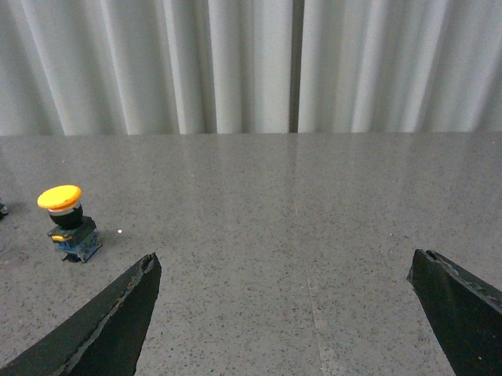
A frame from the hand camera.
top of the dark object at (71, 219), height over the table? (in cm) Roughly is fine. 6
